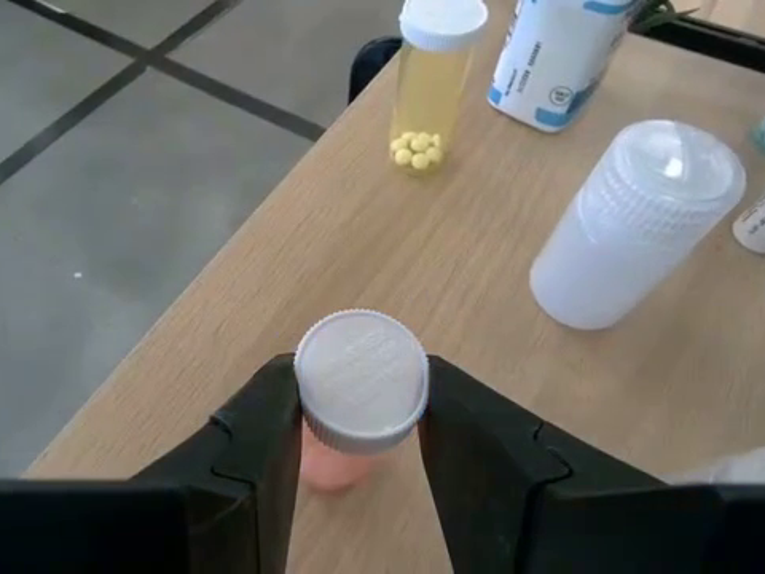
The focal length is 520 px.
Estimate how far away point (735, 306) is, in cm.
17.3
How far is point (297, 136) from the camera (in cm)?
158.1
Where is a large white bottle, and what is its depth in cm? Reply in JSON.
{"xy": [636, 225], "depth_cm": 12.9}
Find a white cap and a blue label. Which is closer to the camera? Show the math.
White cap: at (360, 383), depth: about 9.6 cm
Blue label: at (549, 56), depth: about 19.2 cm
Depths: 9.6 < 19.2
Closer to the camera: white cap
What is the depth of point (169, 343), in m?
0.166
